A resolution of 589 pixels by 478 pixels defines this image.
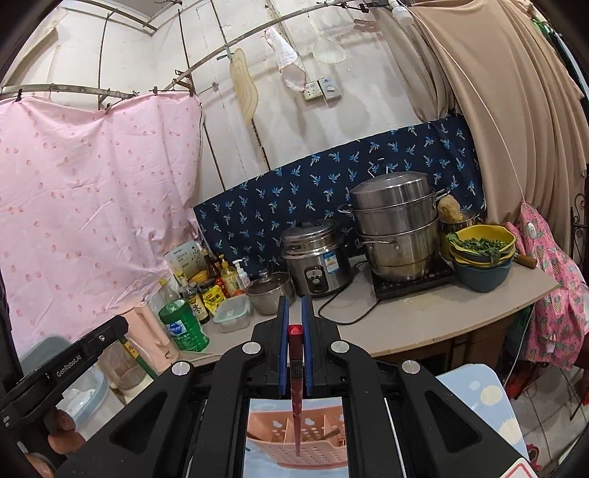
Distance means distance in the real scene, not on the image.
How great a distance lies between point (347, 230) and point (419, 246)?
44.9 centimetres

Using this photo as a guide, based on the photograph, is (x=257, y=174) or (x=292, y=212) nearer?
(x=292, y=212)

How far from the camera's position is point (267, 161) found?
1.113 m

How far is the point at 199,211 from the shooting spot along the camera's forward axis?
3.838ft

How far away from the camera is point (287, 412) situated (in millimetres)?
302

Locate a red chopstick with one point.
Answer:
(296,397)

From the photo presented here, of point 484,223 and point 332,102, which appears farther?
point 332,102

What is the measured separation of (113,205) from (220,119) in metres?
0.740

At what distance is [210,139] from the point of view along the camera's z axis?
1131 mm

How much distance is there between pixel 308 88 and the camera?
91.1cm

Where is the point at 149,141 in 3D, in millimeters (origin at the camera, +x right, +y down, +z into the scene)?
(-690, -497, 826)

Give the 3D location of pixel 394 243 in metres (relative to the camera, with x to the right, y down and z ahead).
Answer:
(0.287, -0.010, 0.623)

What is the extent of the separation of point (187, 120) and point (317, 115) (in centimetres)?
69.6

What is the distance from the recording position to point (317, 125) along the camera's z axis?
39.47 inches

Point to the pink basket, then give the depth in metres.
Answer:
(324, 441), 0.229 metres

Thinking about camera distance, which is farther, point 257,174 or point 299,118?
point 257,174

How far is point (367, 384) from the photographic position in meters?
0.064

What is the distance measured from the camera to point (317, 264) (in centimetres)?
80.2

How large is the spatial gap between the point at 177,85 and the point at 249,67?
414 mm
